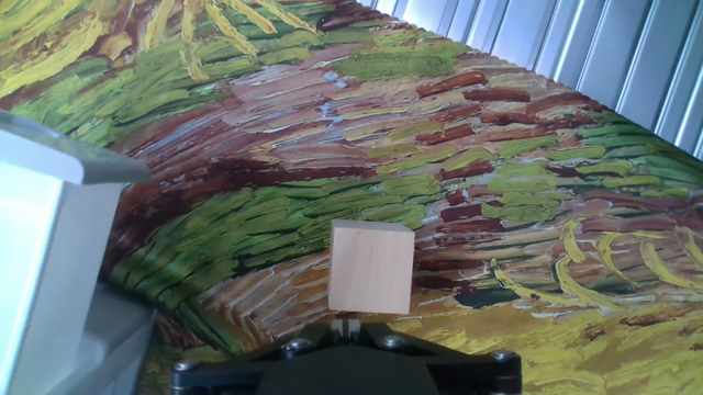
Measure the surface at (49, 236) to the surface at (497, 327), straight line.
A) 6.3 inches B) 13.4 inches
B)
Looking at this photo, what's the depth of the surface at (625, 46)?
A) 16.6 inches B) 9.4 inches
A)
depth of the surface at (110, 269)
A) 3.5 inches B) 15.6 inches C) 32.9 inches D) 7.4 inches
B)
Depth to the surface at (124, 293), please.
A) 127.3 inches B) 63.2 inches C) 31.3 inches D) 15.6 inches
D)
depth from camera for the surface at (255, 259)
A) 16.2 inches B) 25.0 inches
A)
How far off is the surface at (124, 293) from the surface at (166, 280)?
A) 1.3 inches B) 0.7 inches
A)
